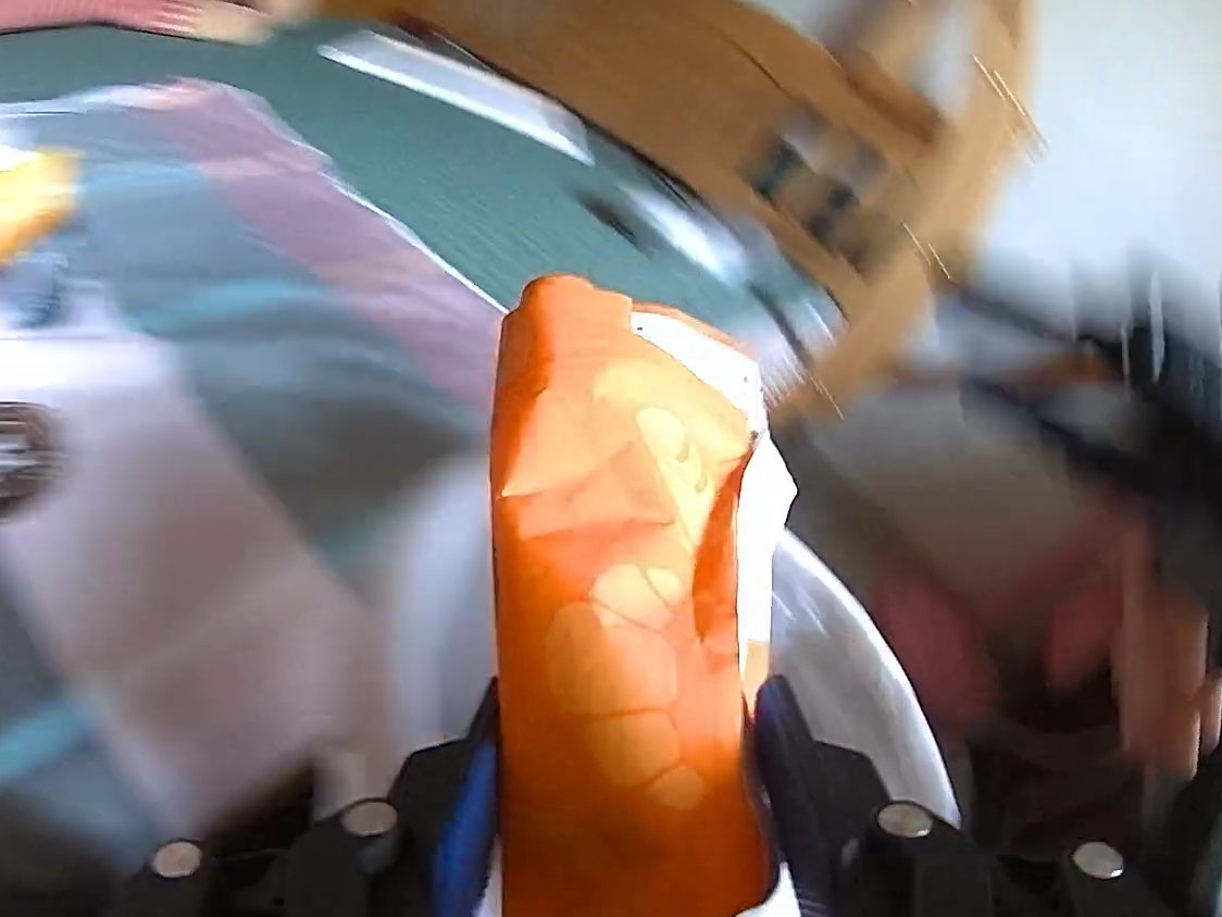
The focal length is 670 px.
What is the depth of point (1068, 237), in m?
1.049
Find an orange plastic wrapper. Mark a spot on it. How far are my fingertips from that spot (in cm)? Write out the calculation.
Where the fingertips would meet: at (632, 701), depth: about 13.1 cm
Orange plastic wrapper: at (639, 479), depth: about 11.5 cm
Forward = object depth - fingertip depth = 11.5 - 13.1 = -1.6 cm
Right of the fingertips: about 0.1 cm
Down from the fingertips: about -4.3 cm
Straight-line distance = sqrt(forward^2 + right^2 + down^2) = sqrt((-1.6)^2 + 0.1^2 + (-4.3)^2) = 4.6 cm
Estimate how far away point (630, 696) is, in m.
0.101
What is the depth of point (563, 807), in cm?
9.7
